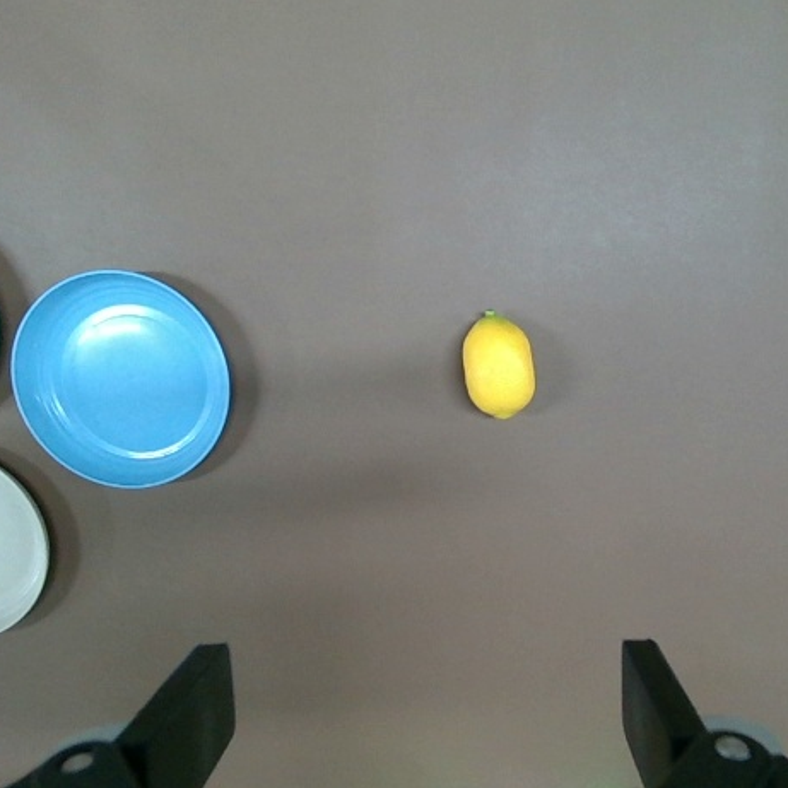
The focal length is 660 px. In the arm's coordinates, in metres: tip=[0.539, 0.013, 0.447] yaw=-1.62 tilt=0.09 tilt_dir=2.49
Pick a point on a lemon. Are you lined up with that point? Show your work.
Lemon: at (499, 380)
Going straight down, the gripper lands at: (478, 392)
Offset right in the picture ~ 0.018 m
Offset up in the picture ~ 0.011 m
Picture right, in the arm's axes = (cos(yaw), sin(yaw)) = (cos(-1.62), sin(-1.62)) = (-0.049, -0.999)
Picture up, in the arm's axes = (-sin(yaw), cos(yaw)) = (0.999, -0.049)
Move = offset right * picture right + offset up * picture up = 0.018 * (-0.049, -0.999) + 0.011 * (0.999, -0.049) = (0.010, -0.019) m
Target = tip + move = (0.539, 0.013) + (0.010, -0.019) = (0.549, -0.006) m
Distance to move = sqrt(0.010**2 + (-0.019)**2) = 0.021 m
Lined up (within 0.02 m)? 0.021 >= 0.02, so no
